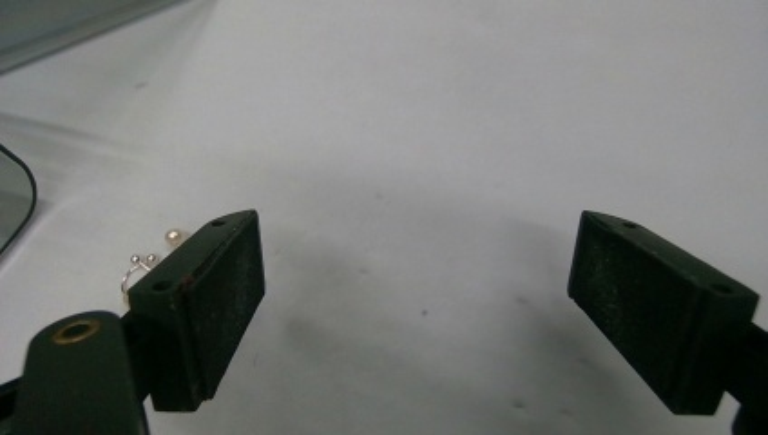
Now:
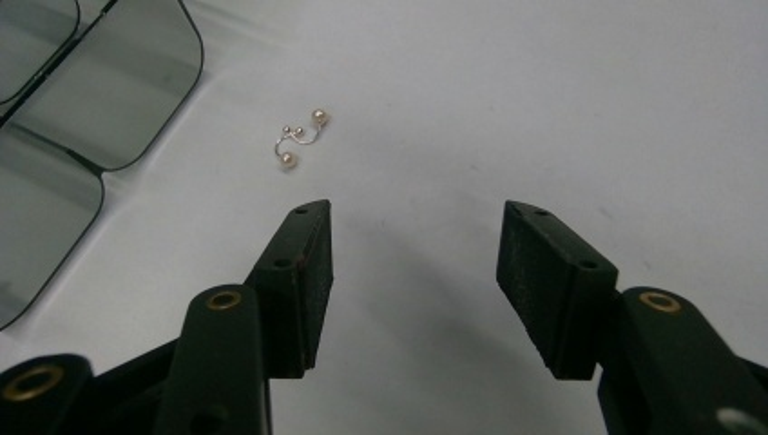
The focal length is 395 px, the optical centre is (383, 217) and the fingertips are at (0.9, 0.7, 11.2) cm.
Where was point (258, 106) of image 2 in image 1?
[104, 234]
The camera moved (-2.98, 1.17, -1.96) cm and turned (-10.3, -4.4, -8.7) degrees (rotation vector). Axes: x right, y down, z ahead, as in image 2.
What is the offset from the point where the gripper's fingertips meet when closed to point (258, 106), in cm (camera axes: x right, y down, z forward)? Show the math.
Match in image 1: (104, 234)
Lens distortion: small
Without the rotation = (104, 234) rotated by (10.3, 4.4, 8.7) degrees = (149, 125)
Disparity in x = 149 - 258 = -109 px
Pixels from centre = 149 - 383 = -234 px
Depth = (focal length * move right - pixels from centre * move ahead) / disparity = (395 * (-2.98) - (-234) * (-1.96)) / (-109) = (-1177.1 - 458.64) / (-109) = -1635.74 / (-109) = 15.0 cm
Right of the camera = (x - centre x) * depth / focal length = (258 - 383) * 15.0 / 395 = -4.7 cm
Down from the camera = (y - centre y) * depth / focal length = (106 - 217) * 15.0 / 395 = -4.2 cm
From the fingertips = (right, down, depth) - fingertips = (-4.7, -4.2, 15.0) - (0.9, 0.7, 11.2) = (-5.6, -4.9, 3.8) cm
Between the fingers? no
